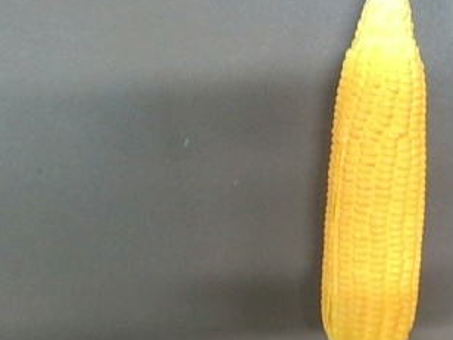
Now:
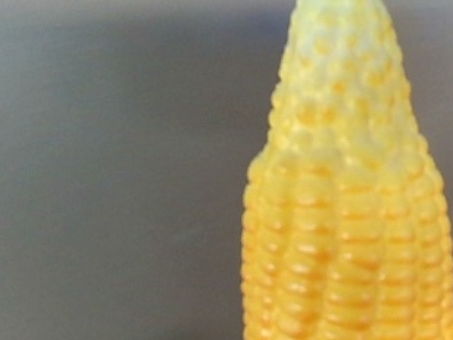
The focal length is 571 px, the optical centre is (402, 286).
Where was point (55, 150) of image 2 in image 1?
[111, 83]
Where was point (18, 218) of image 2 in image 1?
[85, 127]
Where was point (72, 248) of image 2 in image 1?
[119, 146]
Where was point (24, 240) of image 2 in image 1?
[88, 142]
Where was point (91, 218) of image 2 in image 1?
[132, 126]
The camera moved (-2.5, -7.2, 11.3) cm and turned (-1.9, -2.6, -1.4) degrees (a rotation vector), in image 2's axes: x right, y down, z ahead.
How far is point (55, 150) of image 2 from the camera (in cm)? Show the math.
In image 1: (111, 83)
Lens distortion: too large to triangulate
Depth by eye ≈ 16.7 cm
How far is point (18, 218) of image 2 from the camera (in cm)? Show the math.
In image 1: (85, 127)
Lens distortion: too large to triangulate
Depth by eye ≈ 17.5 cm
